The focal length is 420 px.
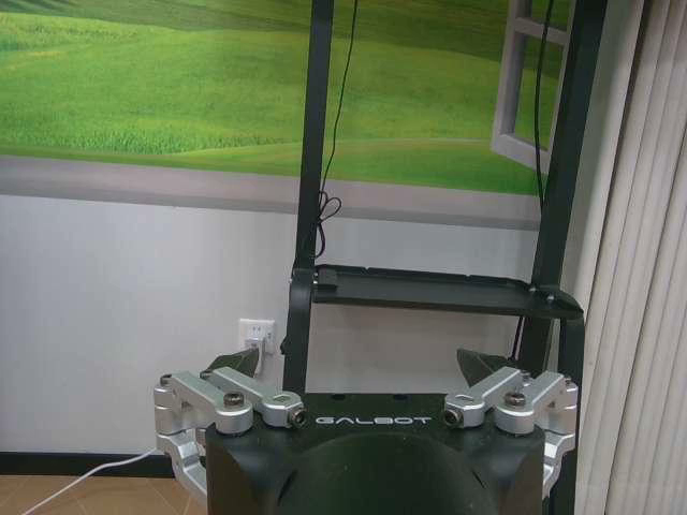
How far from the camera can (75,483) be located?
3.315 feet

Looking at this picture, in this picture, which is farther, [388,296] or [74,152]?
[74,152]

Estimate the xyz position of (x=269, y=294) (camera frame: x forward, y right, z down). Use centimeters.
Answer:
(100.0, -16.4, 7.9)

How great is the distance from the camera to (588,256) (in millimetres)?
906

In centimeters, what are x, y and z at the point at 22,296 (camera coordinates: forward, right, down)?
(95.8, -72.9, 8.1)

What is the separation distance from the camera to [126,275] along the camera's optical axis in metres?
0.96

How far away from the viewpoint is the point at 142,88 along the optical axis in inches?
35.03

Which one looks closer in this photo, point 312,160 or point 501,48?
point 312,160

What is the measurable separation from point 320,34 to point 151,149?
437 millimetres

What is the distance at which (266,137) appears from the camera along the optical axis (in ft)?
3.05

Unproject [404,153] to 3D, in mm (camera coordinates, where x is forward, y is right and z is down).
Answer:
(960, 149, -246)

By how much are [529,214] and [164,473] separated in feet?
3.65

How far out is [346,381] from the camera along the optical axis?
1059 mm

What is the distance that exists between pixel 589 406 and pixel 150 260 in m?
1.06

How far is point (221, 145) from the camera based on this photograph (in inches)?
36.41

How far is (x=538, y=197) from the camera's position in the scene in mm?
1005

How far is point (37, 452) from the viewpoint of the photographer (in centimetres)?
103.3

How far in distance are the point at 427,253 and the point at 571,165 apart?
1.161 ft

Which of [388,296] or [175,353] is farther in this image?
[175,353]

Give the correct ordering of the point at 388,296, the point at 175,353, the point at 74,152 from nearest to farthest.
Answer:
the point at 388,296 → the point at 74,152 → the point at 175,353

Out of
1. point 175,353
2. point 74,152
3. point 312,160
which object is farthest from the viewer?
point 175,353

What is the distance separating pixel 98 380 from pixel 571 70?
4.113 ft

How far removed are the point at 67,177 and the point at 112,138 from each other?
0.436 ft
